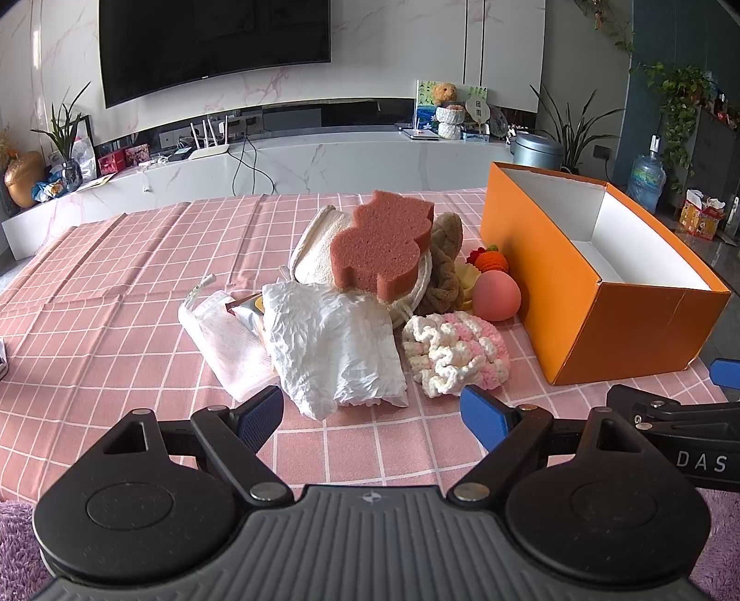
The crumpled white cloth at column 331, row 345 or the white TV counter at column 323, row 156: which one is nearer the camera? Reply in plain English.
Pretty sure it's the crumpled white cloth.
I'd like the distance from the camera to the reddish sponge at column 379, row 244. [m] Reply in plain English.
Close to 0.291 metres.
Depth reading at the pink checked tablecloth at column 113, row 285? [m] Reply in plain English.
About 0.402 metres.
